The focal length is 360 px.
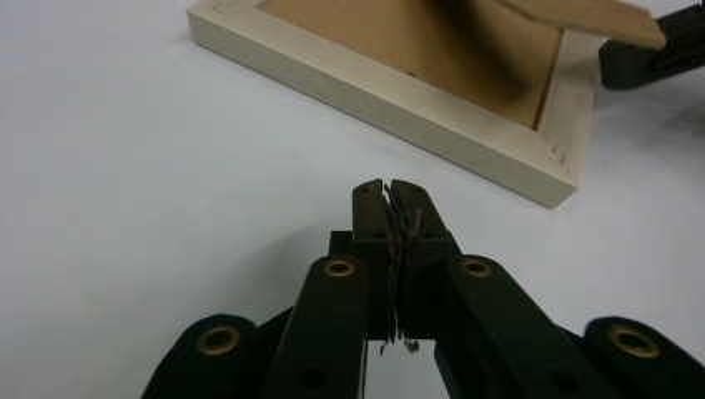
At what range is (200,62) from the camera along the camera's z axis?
0.625 feet

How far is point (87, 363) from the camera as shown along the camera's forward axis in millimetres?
113

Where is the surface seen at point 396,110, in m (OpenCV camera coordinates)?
(0.021, -0.042, 0.171)

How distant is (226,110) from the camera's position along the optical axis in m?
0.175

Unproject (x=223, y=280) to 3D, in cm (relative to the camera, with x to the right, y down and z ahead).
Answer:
(-4.8, 3.0, 13.3)

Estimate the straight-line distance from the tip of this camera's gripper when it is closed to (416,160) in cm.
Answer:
7.1

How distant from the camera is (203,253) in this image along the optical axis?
0.137 meters

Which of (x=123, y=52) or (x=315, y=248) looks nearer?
(x=315, y=248)

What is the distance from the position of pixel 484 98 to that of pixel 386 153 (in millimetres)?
71

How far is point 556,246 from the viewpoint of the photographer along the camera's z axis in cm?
16.0

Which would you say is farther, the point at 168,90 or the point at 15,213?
the point at 168,90

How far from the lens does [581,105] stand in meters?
0.189

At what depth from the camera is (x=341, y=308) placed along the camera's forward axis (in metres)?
0.062

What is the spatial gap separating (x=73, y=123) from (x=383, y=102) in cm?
14.0

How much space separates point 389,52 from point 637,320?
0.177 metres

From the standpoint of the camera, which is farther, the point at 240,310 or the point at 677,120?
the point at 677,120

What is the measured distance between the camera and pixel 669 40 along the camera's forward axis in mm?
168

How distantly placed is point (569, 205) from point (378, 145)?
0.097 m

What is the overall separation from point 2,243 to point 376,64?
17.0 centimetres

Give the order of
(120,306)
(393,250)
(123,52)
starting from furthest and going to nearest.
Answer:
(123,52) → (120,306) → (393,250)

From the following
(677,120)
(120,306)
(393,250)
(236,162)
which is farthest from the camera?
(677,120)

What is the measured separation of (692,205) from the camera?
0.184 m

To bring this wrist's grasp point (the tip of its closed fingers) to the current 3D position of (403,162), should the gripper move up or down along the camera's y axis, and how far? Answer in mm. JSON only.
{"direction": "up", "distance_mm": 26}

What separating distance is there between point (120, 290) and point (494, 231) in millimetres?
149

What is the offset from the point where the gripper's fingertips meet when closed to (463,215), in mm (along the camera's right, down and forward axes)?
(40, -1, 48)

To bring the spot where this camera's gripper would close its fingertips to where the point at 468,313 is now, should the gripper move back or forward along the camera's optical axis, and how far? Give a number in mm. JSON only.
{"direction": "back", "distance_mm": 52}

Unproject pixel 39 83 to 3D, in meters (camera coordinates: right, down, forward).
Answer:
(-0.148, -0.055, 0.169)
